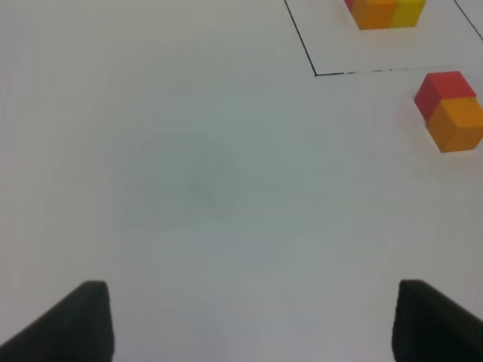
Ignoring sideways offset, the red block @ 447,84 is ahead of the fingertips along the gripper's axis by 15.1 in.
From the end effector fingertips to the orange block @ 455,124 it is 15.6 in.
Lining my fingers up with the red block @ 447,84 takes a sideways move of 8.3 in right.
